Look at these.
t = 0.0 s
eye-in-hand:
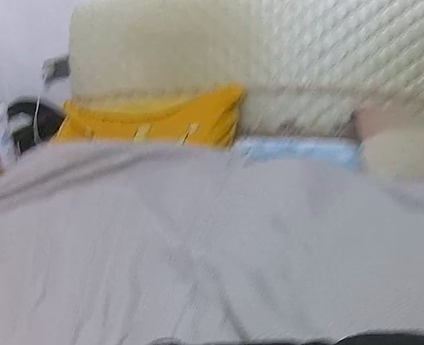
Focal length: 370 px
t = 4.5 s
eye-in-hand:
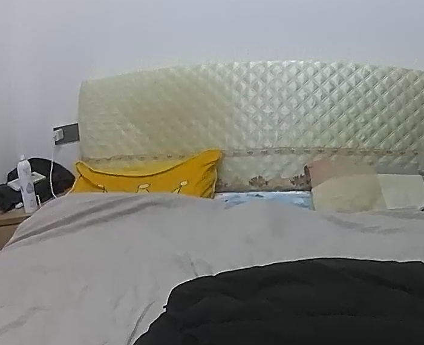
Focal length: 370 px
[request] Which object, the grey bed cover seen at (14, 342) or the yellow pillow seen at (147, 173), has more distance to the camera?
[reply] the yellow pillow
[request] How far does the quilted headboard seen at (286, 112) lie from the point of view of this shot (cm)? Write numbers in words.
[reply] one hundred forty-five centimetres
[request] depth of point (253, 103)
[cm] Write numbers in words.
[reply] one hundred forty-six centimetres
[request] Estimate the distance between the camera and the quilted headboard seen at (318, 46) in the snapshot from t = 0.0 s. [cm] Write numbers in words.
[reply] one hundred seven centimetres
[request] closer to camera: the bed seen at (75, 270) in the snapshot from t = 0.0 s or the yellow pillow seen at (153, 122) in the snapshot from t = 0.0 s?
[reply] the bed
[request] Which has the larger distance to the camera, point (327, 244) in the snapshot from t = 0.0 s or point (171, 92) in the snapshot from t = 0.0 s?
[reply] point (171, 92) in the snapshot from t = 0.0 s
